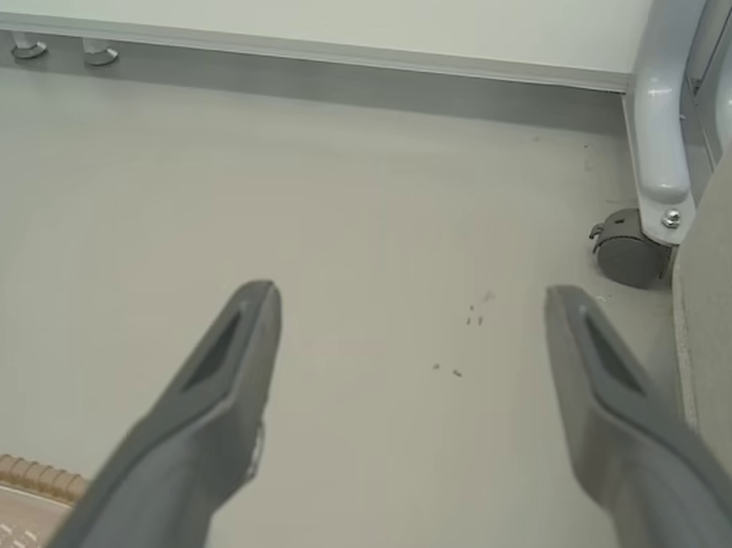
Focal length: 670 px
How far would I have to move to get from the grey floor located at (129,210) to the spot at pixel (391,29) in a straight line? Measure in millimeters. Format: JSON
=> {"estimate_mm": 288}
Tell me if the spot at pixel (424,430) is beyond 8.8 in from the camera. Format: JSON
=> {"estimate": true}
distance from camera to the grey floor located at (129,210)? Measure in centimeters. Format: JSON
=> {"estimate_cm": 59.3}
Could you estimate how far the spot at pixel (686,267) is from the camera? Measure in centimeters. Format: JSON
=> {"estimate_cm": 36.2}
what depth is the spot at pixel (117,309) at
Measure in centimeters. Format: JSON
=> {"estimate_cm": 51.9}
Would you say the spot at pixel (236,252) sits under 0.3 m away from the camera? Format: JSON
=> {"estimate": false}
